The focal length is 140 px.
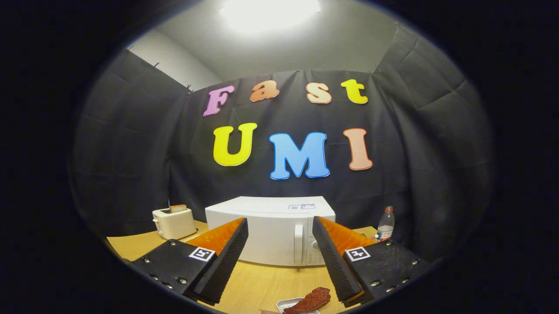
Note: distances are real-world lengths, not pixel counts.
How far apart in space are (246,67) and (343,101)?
221.6cm

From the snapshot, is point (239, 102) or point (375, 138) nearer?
point (375, 138)

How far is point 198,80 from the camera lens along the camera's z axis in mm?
1643

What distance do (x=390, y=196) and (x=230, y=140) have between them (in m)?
1.097

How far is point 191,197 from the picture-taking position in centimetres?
85.0

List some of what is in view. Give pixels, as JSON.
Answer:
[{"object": "desk", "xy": [257, 284]}, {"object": "small white tray", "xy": [284, 304]}]

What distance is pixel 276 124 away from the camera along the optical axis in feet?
2.876

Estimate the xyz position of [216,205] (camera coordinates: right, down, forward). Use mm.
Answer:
(-240, 174, 452)

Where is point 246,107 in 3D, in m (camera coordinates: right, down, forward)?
(-0.277, -0.460, 0.952)

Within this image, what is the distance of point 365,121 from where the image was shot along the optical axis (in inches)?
31.75

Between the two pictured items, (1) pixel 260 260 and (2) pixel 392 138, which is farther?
(2) pixel 392 138

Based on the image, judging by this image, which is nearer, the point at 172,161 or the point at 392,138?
the point at 392,138

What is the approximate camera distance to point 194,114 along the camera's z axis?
101.7 cm

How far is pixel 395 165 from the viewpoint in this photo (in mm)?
695

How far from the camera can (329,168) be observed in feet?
2.538

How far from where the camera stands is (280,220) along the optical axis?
34.7cm

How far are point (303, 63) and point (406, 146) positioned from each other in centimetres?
228.6

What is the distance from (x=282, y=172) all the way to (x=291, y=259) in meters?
0.544
